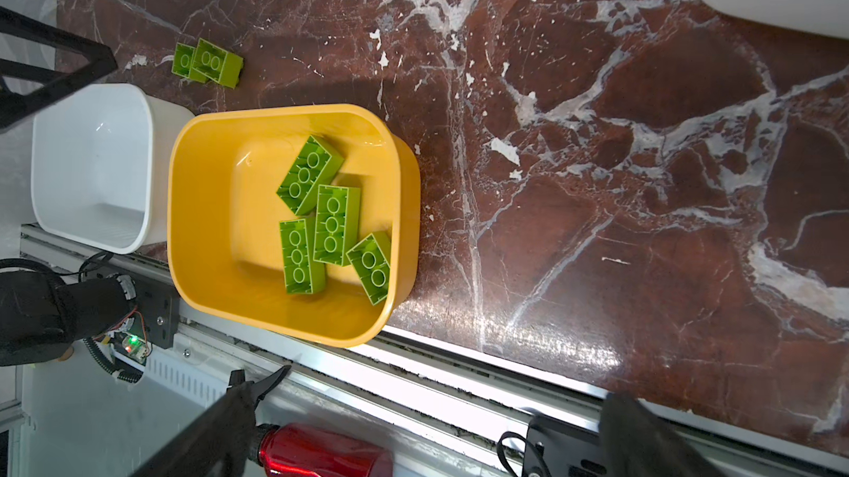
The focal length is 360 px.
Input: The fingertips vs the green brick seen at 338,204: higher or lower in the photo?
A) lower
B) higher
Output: A
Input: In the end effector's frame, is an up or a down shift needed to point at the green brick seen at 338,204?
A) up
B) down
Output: B
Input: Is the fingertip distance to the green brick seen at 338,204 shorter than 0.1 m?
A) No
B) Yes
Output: A
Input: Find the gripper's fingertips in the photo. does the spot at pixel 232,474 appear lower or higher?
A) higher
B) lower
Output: B
